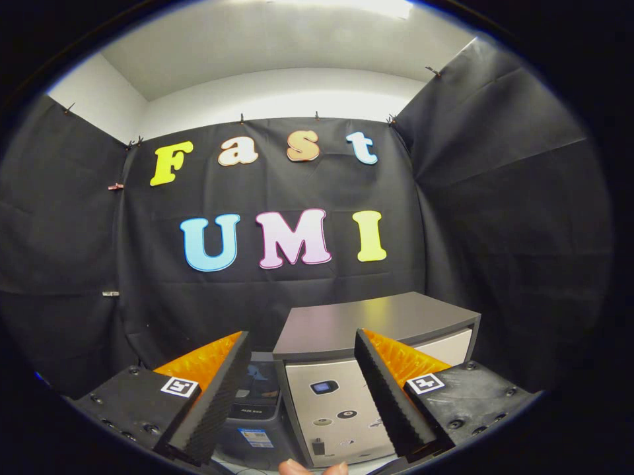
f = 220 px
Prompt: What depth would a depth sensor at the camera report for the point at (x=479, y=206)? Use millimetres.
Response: Approx. 670 millimeters

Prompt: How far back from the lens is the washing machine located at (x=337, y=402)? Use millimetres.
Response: Approx. 291 millimeters

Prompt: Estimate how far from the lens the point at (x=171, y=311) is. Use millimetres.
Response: Approx. 879 millimeters

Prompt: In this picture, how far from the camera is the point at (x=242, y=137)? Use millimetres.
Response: Approx. 1140 millimeters

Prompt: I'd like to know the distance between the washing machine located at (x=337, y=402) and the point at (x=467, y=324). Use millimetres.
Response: Approx. 294 millimeters

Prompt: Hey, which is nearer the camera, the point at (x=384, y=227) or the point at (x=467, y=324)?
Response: The point at (x=467, y=324)

